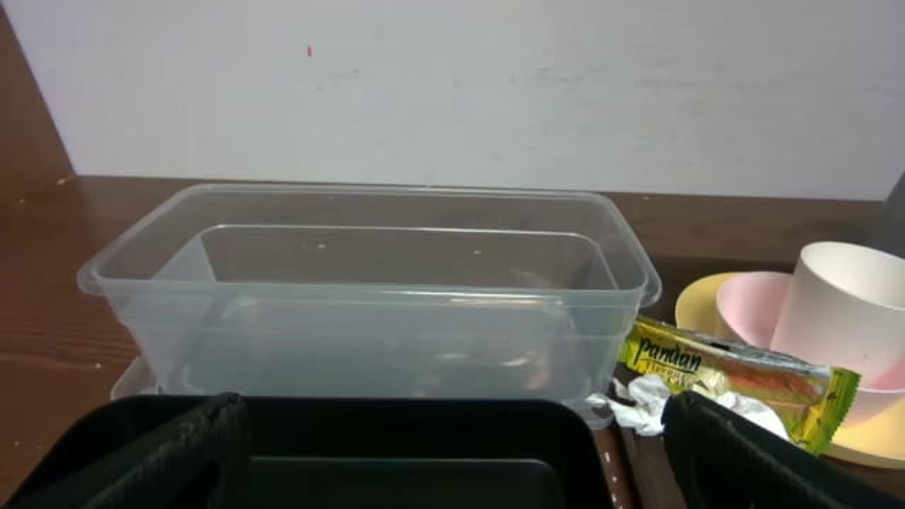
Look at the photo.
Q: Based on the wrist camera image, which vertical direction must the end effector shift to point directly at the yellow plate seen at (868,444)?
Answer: Down.
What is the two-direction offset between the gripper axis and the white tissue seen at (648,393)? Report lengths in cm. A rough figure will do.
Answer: Right: 11 centimeters and down: 12 centimeters.
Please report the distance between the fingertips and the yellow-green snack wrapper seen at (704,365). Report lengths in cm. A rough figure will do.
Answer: 24 centimeters.
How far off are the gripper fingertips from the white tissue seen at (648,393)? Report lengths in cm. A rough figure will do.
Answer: 21 centimeters.
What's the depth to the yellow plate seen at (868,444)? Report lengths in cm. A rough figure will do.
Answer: 27 centimeters.
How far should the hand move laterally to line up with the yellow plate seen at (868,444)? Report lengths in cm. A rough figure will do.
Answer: Right: 24 centimeters.
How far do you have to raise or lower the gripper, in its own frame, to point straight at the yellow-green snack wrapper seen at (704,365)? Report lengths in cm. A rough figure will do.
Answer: Down: 11 centimeters.
